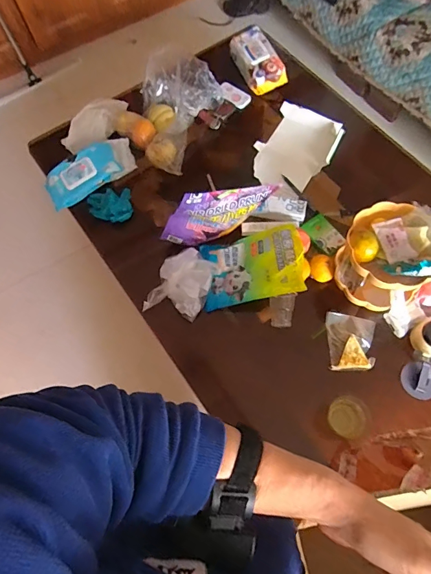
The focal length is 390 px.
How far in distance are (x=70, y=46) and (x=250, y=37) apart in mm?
1256

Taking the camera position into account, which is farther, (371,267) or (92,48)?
(92,48)

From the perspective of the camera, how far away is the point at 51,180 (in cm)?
116.8

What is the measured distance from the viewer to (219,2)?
88.66 inches

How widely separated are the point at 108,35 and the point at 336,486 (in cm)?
247.1

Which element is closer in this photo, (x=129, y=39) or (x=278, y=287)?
(x=278, y=287)

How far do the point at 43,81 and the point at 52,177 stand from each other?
1.291 m

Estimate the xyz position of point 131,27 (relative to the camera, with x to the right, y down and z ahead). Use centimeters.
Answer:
(-46.3, -143.4, 216.3)

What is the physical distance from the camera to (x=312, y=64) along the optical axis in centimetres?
210.4

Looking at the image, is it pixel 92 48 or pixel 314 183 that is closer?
pixel 314 183

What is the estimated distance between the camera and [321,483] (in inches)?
12.94

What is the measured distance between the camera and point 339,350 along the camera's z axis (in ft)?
3.160

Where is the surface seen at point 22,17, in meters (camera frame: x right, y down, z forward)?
(-0.915, -1.276, 1.855)

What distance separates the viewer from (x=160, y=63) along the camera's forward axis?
119.8 centimetres

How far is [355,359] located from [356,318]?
111 millimetres

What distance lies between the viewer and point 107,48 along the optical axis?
7.146 ft

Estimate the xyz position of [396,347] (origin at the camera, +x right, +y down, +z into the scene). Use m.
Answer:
(0.550, 0.184, 1.190)

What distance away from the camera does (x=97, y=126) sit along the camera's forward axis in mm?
1229

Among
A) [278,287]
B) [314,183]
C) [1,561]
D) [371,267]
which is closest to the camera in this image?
[1,561]

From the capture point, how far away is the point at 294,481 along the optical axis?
0.329m

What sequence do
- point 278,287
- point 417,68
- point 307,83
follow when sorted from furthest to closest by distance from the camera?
point 417,68
point 307,83
point 278,287

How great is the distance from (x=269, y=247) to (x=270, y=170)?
0.983 ft

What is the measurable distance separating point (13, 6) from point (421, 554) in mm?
2384
